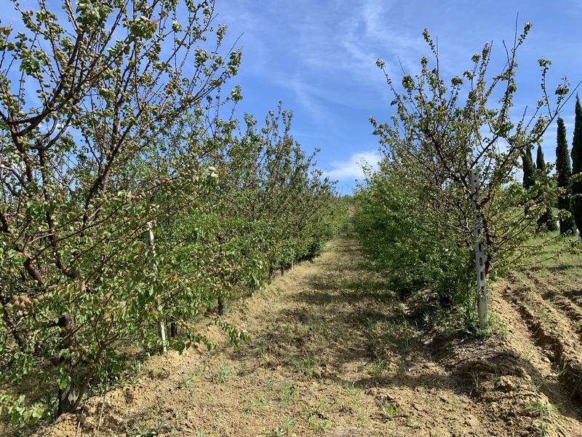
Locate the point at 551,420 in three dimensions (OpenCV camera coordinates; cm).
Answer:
(288, 223, 345)

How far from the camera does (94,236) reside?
278 cm

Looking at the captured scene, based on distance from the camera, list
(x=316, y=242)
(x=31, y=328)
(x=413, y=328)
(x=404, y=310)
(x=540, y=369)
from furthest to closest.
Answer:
(x=316, y=242) > (x=404, y=310) > (x=413, y=328) > (x=540, y=369) > (x=31, y=328)

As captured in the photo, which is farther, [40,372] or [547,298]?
[547,298]

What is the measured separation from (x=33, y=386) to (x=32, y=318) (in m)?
4.82

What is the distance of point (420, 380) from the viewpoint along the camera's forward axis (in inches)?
188

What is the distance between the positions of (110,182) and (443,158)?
5.06 m

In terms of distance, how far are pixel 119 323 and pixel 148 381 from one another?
3129 millimetres

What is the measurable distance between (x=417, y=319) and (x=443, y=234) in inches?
99.1

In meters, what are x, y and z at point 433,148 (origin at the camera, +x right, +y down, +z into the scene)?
(2.60, -1.27, 5.68)

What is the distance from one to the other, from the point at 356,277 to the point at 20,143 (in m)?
11.7

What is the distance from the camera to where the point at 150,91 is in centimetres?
369

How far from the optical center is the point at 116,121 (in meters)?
3.41

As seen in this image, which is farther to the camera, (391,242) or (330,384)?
(391,242)

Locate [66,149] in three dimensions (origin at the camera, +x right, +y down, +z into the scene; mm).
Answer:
(-2233, -684, 3109)

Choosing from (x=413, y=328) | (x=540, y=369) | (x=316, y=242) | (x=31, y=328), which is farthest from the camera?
(x=316, y=242)

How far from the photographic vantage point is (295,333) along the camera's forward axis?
6953mm

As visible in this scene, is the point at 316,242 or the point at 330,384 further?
the point at 316,242

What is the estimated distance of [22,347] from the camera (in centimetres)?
286

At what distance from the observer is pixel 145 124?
355 cm

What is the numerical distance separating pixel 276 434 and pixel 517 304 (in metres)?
6.58

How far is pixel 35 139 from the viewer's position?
296cm

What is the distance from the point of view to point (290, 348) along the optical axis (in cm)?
618
